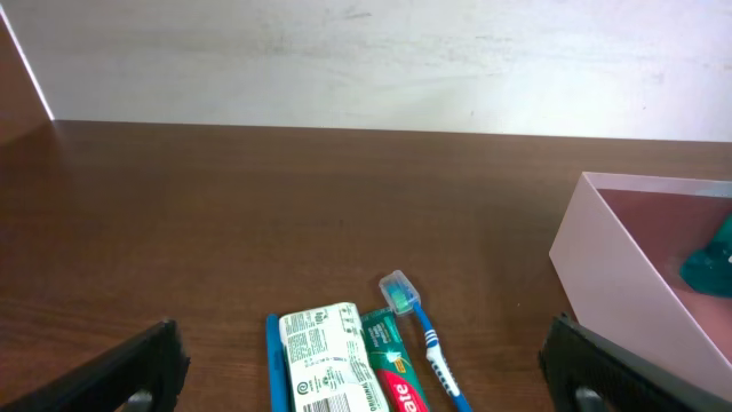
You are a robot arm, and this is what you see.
What left-right shift would put the TCP in line with the toothbrush located at (397,290)? Measure in millimeters.
Answer: Right: 25 mm.
up or down in the picture so the gripper points at the toothpaste tube located at (390,361)
Answer: Down.
What lateral offset separates the toothpaste tube located at (390,361) from the gripper's fingertips? Measure in millimeters.
Answer: Right: 16 mm.
